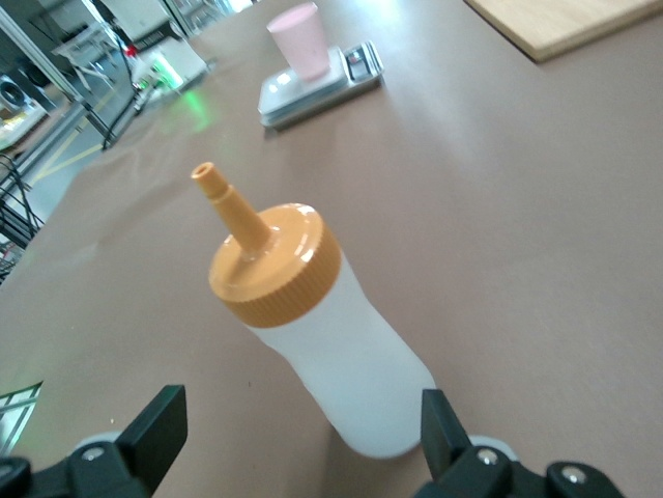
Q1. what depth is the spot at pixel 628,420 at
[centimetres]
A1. Approx. 20.3 centimetres.

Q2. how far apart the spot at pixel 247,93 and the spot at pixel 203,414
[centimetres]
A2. Approx. 68.2 centimetres.

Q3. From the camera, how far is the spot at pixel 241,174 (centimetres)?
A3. Approx. 57.7 centimetres.

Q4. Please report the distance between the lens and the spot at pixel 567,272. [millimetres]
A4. Approx. 270 millimetres.

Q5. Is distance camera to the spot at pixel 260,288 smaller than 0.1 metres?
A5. No.

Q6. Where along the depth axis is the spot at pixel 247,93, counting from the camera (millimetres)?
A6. Approx. 822 millimetres.

